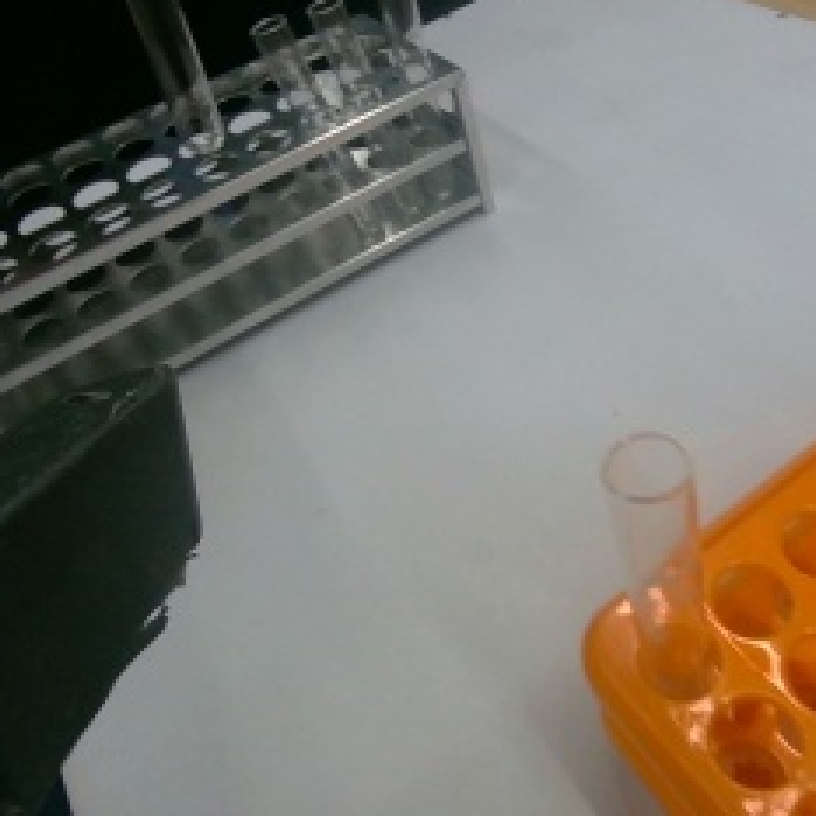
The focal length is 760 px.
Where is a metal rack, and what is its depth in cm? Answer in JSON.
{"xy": [145, 208], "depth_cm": 29.7}
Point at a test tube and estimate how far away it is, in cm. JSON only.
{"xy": [646, 467], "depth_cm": 12.6}
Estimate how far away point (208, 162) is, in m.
0.315
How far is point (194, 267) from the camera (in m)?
0.318
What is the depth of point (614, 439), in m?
0.274
